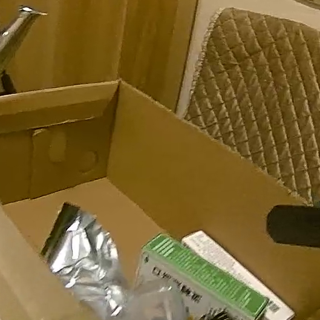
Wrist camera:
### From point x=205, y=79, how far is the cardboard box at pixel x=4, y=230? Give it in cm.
69.2

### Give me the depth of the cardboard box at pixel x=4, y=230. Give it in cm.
26.5

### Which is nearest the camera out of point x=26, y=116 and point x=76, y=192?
point x=26, y=116

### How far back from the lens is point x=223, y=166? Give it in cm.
40.5

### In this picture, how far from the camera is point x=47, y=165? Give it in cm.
47.5

